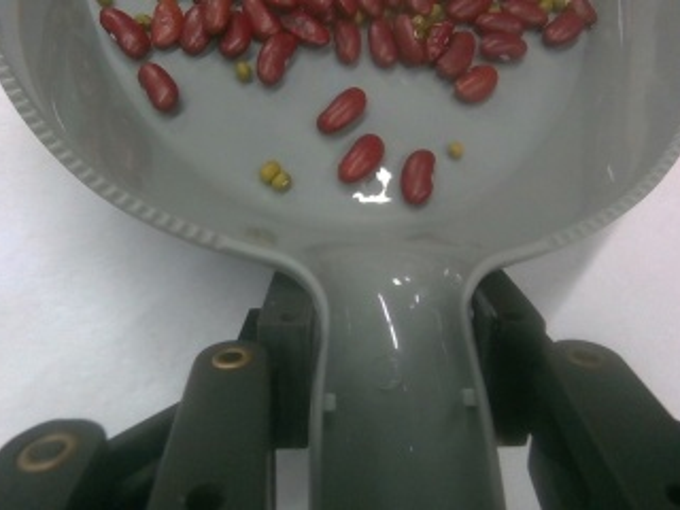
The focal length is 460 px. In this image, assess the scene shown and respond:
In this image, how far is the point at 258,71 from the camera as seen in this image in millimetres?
115

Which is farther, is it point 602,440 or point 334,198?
point 334,198

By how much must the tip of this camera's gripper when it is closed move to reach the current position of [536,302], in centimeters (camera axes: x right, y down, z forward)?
(4.7, 0.6, 1.7)

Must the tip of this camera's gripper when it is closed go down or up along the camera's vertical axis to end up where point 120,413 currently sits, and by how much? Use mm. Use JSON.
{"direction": "down", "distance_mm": 31}

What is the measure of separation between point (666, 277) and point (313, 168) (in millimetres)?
111

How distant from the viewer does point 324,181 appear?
10.8cm

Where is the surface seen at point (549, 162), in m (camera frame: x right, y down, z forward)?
(0.052, -0.023, 0.113)

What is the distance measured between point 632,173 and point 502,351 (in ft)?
0.167

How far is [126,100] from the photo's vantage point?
106 millimetres

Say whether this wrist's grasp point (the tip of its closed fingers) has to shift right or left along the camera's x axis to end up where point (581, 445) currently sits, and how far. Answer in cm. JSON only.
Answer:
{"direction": "right", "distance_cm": 1.9}

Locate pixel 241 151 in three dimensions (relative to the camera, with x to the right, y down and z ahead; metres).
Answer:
(-0.023, -0.024, 0.108)

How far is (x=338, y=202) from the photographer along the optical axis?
10.5 centimetres

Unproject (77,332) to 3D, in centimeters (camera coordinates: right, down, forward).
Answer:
(-6.7, 2.0, 11.6)

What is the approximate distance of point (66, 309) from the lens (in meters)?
0.118

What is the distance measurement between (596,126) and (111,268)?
0.130 meters

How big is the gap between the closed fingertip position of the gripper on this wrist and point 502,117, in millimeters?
60

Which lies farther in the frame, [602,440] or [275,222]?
[275,222]

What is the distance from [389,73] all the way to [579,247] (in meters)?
0.076

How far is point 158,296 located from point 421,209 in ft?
0.235

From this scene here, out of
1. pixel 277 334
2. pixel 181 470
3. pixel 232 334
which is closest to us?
pixel 181 470

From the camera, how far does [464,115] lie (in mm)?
126

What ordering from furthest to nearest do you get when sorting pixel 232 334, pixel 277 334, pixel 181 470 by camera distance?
pixel 232 334, pixel 277 334, pixel 181 470

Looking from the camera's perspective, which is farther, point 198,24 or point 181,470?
point 198,24

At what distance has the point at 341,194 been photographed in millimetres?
107

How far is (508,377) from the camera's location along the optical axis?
0.074 m

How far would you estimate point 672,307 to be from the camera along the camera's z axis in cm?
13.5

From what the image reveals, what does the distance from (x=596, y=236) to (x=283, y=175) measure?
0.098 m
